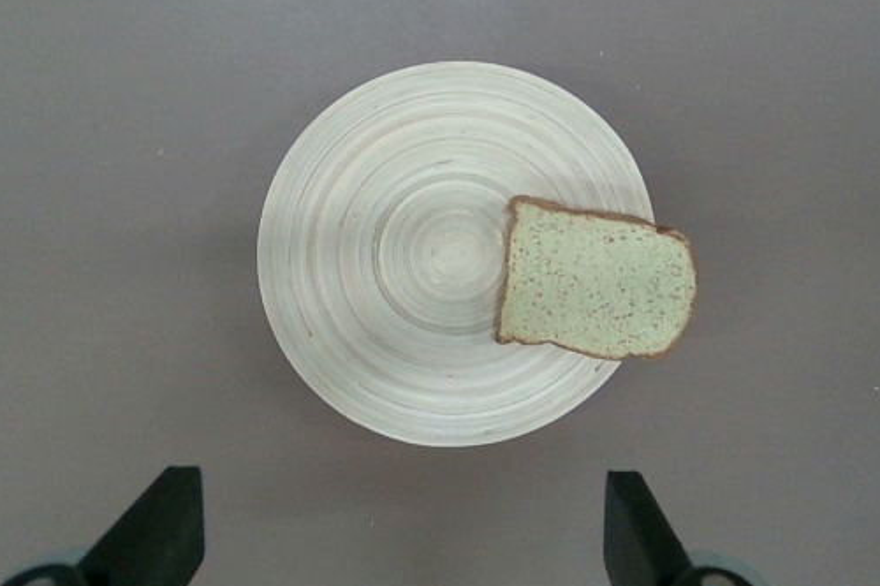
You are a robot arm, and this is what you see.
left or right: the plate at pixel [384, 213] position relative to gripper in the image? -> left
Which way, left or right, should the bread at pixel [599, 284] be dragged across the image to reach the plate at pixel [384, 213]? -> left
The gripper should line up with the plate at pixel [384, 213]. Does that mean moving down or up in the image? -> up
